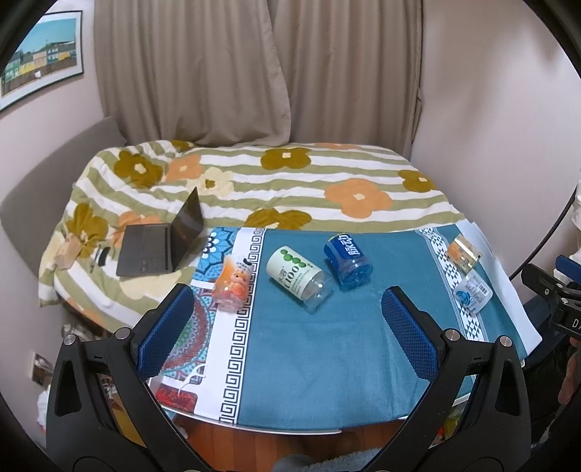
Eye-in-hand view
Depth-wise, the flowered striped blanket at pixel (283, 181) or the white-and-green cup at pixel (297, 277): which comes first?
white-and-green cup
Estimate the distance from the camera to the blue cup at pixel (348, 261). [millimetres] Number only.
374
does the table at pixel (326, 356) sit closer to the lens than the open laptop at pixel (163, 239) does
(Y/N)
Y
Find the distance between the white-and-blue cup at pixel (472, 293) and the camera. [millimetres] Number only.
310
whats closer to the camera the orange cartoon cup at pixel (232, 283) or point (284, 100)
orange cartoon cup at pixel (232, 283)
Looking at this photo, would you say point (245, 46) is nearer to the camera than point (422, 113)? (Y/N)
Y
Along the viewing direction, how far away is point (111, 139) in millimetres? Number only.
1080
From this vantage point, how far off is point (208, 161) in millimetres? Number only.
1159
